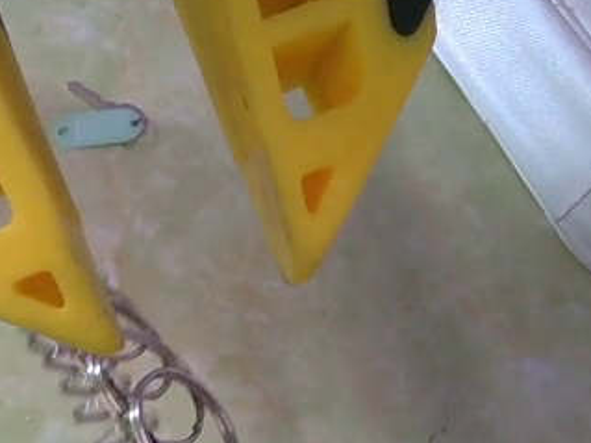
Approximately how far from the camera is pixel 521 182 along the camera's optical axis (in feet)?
1.438

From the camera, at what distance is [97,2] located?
0.448 meters

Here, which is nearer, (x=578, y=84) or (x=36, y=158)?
(x=36, y=158)

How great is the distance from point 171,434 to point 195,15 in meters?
0.251

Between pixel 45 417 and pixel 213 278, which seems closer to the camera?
pixel 45 417

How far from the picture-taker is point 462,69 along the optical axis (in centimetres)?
45.6

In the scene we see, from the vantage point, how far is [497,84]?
43.0cm

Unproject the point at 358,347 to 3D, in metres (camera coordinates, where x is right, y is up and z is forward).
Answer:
(0.031, -0.063, 0.364)

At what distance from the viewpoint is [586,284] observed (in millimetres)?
411

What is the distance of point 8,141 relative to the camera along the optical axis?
0.083 meters

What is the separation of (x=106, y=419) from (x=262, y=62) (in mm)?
268

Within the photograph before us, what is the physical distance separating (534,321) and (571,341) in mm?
21

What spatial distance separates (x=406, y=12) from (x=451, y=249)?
0.322m

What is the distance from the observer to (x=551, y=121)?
0.399 m

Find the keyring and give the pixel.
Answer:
[167,406]

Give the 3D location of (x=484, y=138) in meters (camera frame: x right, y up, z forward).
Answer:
(0.113, 0.050, 0.451)

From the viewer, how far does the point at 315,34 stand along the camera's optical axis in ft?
0.301

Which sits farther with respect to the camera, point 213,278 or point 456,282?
point 456,282
